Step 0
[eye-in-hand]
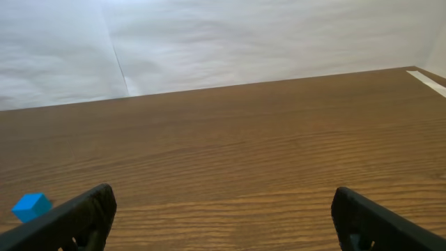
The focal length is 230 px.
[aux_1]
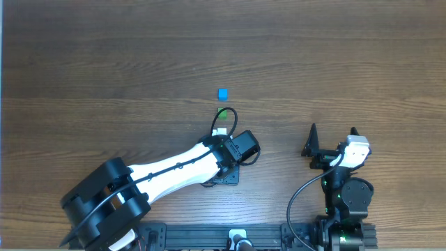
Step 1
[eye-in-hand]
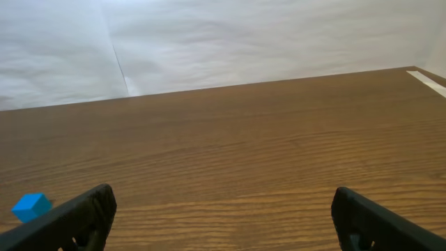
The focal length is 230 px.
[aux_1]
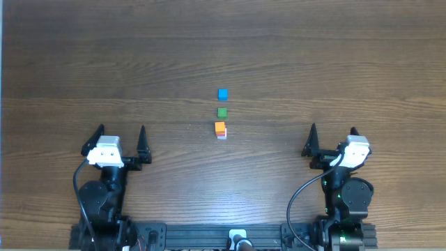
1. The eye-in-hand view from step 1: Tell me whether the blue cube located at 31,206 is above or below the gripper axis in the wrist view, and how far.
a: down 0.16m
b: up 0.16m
a
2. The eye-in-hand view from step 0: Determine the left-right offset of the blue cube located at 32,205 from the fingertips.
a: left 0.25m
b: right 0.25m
a
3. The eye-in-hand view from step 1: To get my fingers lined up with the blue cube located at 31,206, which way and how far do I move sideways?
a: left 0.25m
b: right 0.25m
a
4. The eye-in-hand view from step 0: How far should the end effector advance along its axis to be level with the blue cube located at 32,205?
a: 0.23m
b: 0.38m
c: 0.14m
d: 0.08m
c
